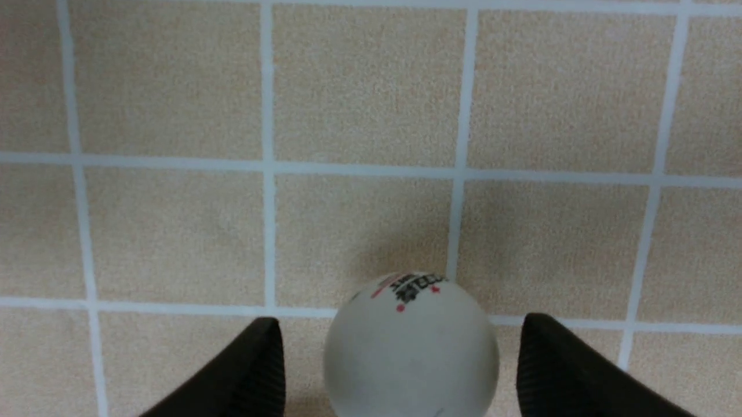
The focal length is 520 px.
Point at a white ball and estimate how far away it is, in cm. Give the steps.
Location: (410, 343)
Endpoints: (325, 344), (496, 344)
Apparent size = 496 − 325 = 171 px
Real size ≈ 3.7 cm
Depth = focal length × real size ÷ apparent size = 520 × 3.7 ÷ 171 = 11.3 cm
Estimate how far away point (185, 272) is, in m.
0.138
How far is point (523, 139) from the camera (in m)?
0.129
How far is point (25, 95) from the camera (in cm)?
12.8
